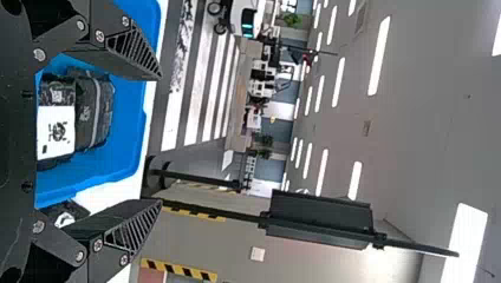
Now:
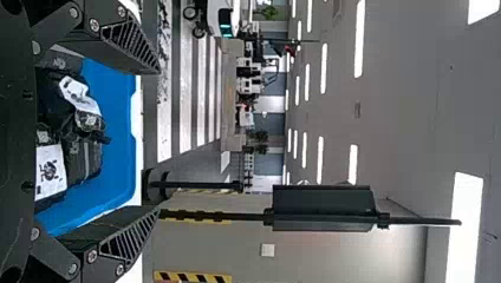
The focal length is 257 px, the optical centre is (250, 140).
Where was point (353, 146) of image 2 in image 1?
[358, 164]
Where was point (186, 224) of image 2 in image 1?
[181, 216]
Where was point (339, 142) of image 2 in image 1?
[344, 157]
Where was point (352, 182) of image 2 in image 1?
[352, 198]
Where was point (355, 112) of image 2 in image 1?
[363, 130]
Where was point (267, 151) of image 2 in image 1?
[270, 156]
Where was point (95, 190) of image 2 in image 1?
[99, 161]
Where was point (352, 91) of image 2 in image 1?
[364, 108]
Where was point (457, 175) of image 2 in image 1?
[460, 206]
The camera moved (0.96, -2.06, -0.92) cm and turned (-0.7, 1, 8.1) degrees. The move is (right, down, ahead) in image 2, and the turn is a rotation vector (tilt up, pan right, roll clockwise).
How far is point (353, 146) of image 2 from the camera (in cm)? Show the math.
Same point in image 1: (358, 164)
Lens distortion: small
Corrected for the turn = (358, 164) rotated by (0.7, -1, -8.1) degrees = (355, 146)
Parallax in x = 355 - 353 = 2 px, too small to triangulate
Depth by eye ≈ 447.4 cm
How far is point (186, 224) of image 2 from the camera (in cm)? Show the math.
Same point in image 1: (181, 216)
Lens distortion: small
Corrected for the turn = (181, 216) rotated by (0.7, -1, -8.1) degrees = (188, 222)
Parallax in x = 188 - 186 = 2 px, too small to triangulate
Depth by eye ≈ 253.4 cm
